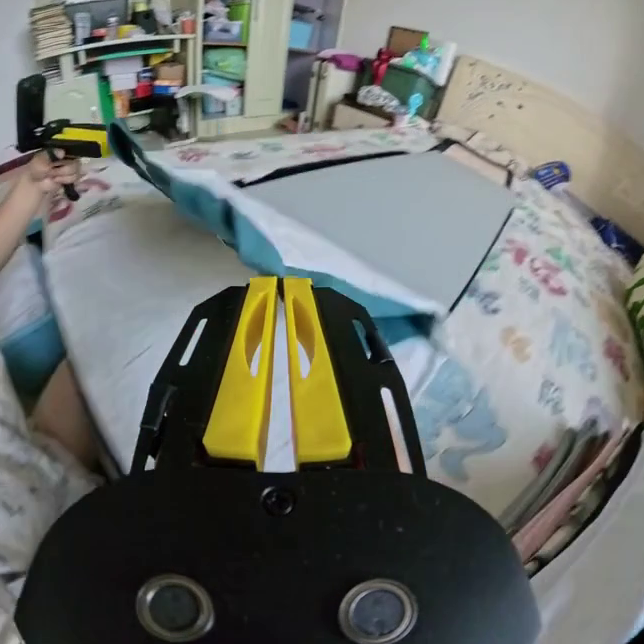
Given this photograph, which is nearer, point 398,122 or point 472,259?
point 472,259

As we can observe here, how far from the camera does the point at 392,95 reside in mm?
1938

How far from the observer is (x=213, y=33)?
1.633 m

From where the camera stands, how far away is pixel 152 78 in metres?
1.777

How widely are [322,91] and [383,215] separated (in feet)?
8.442

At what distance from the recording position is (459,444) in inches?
14.46

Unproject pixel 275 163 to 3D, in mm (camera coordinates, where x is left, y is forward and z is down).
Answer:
(145, 835, -528)

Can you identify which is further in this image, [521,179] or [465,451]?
[521,179]

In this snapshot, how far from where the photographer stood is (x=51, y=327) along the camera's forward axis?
578 mm

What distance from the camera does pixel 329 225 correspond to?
59.8 centimetres

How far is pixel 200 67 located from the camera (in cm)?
181.9

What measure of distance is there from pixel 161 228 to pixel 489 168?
76.28 inches

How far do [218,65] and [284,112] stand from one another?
43.03 inches

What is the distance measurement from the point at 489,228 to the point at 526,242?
0.197 meters

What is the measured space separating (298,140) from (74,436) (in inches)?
53.23

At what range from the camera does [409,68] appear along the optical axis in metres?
1.709

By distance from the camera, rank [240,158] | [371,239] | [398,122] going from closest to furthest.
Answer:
[371,239], [240,158], [398,122]

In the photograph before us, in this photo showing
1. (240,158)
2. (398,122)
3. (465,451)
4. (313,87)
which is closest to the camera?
(465,451)

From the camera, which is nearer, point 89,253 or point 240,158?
point 89,253

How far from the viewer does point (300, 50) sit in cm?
234.2

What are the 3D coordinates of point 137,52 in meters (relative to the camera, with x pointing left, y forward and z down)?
(1.540, 1.347, -2.335)

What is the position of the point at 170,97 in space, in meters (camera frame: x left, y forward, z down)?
(1.399, 1.868, -2.136)

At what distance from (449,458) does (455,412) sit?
0.237 feet
